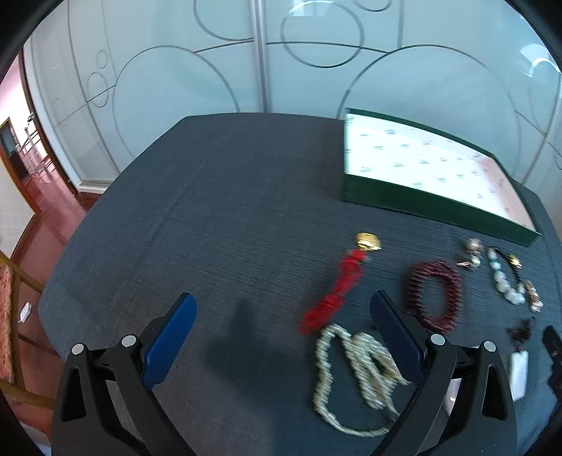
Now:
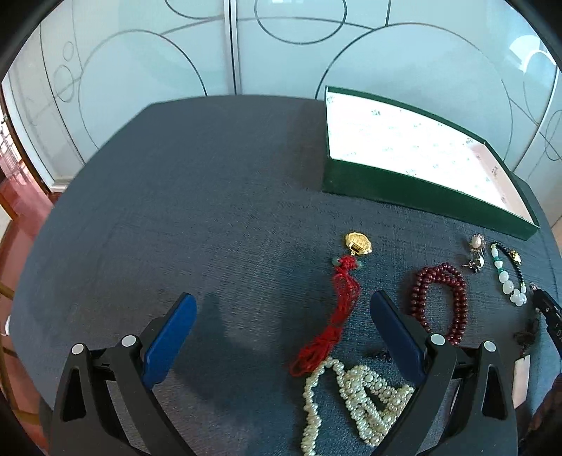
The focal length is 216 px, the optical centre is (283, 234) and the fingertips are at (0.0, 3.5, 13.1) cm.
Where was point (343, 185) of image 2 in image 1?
[357, 196]
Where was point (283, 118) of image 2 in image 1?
[308, 136]
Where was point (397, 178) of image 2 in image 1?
[406, 190]
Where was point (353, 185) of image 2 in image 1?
[365, 195]
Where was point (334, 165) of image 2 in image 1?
[351, 179]
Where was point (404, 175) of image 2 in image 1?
[411, 189]
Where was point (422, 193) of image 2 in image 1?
[426, 203]
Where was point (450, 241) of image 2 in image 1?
[448, 243]
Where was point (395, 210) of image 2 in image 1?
[401, 217]
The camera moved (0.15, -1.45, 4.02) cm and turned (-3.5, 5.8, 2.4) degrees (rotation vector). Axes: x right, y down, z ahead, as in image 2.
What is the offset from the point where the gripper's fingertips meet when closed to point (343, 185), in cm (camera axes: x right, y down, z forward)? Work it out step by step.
Same point in image 1: (357, 196)
Lens distortion: too large to triangulate
Depth by eye ≈ 16.5 cm
Right of the camera ≈ 4.9 cm
Down from the camera ≈ -3.9 cm
From the fingertips = (right, down, depth) − fingertips = (4.9, -3.9, 16.5) − (0.0, 3.5, 13.1) = (4.9, -7.4, 3.4) cm
If I closed now, would that point be between the fingertips? no
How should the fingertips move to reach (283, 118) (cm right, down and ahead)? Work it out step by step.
Same point in image 1: (308, 136)
Lens distortion: too large to triangulate
Depth by eye ≈ 25.7 cm
Right of the camera ≈ 0.1 cm
Down from the camera ≈ -15.4 cm
From the fingertips = (right, down, depth) − fingertips = (0.1, -15.4, 25.7) − (0.0, 3.5, 13.1) = (0.1, -18.9, 12.6) cm
If I closed now, would that point be between the fingertips? no
